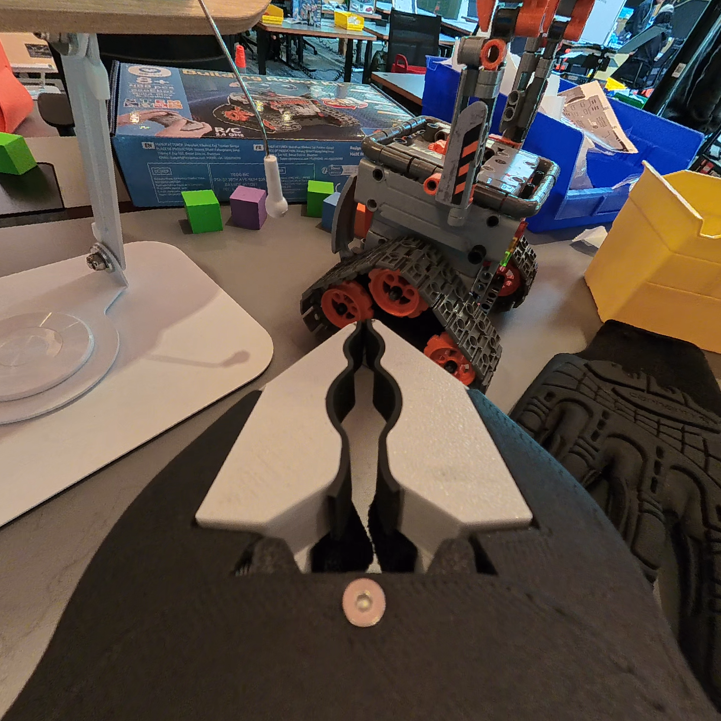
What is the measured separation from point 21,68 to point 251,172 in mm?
1724

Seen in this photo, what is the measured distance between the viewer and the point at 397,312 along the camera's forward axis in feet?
0.672

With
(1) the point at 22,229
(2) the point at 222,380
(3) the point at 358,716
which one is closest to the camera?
(3) the point at 358,716

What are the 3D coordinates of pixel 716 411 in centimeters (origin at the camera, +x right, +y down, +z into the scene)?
(23.6, 3.3, 22.6)

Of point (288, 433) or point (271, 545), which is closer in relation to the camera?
point (271, 545)

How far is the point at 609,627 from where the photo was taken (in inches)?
1.94

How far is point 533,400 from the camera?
204mm

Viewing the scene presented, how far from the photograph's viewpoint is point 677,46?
9.709 feet

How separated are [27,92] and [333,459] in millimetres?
1900

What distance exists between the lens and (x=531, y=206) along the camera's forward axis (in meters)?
0.159

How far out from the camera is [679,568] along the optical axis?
6.56 inches

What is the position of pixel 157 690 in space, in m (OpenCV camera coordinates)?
(-0.024, 0.039, 0.042)

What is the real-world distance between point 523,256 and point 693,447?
0.522ft

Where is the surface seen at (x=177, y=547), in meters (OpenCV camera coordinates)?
(-0.031, 0.032, 0.060)

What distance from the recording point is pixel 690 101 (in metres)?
1.175

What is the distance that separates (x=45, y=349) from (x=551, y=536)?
0.248m

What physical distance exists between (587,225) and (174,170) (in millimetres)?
460

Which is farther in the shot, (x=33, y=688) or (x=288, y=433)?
(x=288, y=433)

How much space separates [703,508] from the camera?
0.168 m

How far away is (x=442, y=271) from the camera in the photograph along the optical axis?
0.620 ft

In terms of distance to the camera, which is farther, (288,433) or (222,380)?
(222,380)

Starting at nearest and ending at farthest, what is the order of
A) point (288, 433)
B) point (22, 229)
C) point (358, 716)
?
point (358, 716) < point (288, 433) < point (22, 229)

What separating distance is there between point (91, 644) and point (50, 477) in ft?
0.494
